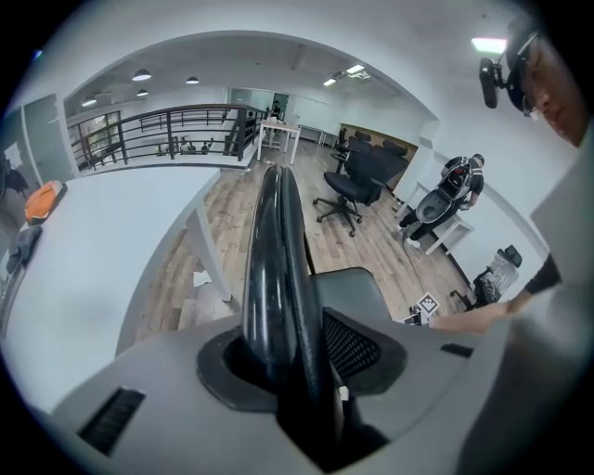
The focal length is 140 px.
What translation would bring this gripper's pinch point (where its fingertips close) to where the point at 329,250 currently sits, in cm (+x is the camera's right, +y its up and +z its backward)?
(28.4, -6.7, -119.1)

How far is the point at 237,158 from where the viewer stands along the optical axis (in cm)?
230.0

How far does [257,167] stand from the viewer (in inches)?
93.05

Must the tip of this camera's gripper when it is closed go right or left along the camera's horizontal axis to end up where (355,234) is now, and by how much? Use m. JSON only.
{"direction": "right", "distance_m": 0.682}

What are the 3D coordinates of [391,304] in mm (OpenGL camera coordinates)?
(801, -574, -1011)

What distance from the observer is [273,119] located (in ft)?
9.040

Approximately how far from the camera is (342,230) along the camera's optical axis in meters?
1.586

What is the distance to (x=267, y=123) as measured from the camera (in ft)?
7.839

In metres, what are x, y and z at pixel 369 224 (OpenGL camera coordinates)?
(1.004, 0.187, -1.833)

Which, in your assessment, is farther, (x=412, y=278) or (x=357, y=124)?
(x=357, y=124)

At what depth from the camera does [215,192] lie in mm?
1560

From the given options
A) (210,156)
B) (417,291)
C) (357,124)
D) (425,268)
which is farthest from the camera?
(357,124)

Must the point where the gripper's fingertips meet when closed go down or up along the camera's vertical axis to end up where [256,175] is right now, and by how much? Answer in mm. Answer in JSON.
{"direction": "up", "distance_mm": 1070}

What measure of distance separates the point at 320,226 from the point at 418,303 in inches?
48.02

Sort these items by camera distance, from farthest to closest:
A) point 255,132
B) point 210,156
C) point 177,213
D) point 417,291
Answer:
point 255,132, point 210,156, point 417,291, point 177,213

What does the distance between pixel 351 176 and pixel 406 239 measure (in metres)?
1.257

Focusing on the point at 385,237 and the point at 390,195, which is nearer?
the point at 385,237

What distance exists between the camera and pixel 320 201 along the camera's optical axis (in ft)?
6.397

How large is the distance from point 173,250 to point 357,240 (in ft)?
5.879

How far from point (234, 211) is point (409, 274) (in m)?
2.075

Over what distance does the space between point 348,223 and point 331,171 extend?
214.9 cm

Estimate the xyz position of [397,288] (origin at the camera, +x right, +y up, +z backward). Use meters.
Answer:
(0.969, -0.486, -1.156)

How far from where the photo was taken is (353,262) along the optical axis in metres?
1.271

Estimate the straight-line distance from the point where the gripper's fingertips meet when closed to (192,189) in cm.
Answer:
30.2

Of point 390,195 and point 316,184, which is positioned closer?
point 316,184

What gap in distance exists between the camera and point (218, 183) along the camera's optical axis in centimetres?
172.5

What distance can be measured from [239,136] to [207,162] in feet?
2.349
